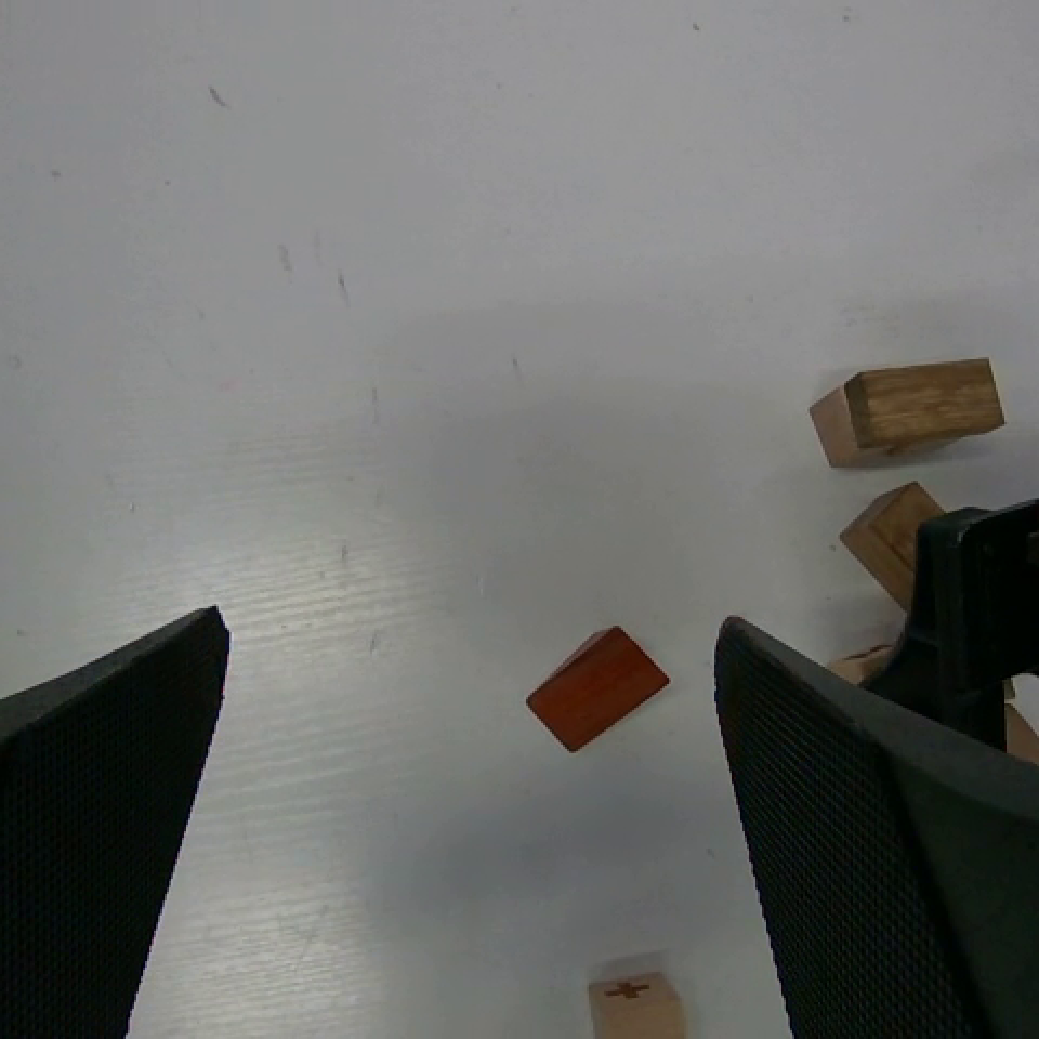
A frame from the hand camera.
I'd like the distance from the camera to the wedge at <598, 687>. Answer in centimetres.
33.5
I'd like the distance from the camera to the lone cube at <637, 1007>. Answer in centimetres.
30.9
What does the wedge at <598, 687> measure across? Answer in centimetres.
3.2
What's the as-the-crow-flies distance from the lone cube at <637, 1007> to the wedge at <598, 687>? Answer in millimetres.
117
